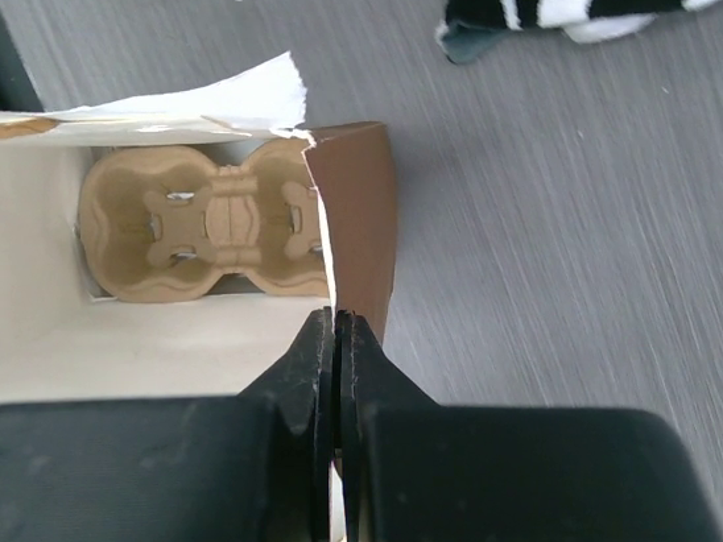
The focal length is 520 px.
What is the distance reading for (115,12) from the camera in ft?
1.227

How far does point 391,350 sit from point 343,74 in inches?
8.43

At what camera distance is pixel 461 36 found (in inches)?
13.91

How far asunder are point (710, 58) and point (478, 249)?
20.8cm

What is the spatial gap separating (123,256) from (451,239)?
0.760ft

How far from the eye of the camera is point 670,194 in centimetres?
38.2

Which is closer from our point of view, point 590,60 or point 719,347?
point 590,60

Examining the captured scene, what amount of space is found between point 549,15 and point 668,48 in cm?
10.7

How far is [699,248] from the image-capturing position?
1.275 feet

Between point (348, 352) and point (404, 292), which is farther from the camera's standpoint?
point (404, 292)

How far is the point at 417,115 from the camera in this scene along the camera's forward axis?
379 millimetres

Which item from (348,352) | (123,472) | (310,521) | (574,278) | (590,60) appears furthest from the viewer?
(574,278)

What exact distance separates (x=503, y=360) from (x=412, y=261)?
0.108m

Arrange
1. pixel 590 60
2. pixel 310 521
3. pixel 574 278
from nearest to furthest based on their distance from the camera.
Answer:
pixel 310 521 < pixel 590 60 < pixel 574 278

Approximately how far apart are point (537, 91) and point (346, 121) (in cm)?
14.0

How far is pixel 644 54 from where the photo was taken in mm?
364

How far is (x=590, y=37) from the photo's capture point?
0.329 meters

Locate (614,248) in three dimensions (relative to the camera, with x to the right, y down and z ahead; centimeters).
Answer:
(19.0, -1.7, 39.2)

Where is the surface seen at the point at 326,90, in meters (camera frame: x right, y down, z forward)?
(-0.026, -0.133, 0.378)

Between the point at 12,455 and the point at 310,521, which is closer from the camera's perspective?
the point at 12,455

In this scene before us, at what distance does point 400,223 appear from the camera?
1.294 feet

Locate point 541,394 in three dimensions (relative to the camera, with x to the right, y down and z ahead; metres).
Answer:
(0.144, 0.099, 0.417)

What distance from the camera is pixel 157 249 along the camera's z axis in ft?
1.084
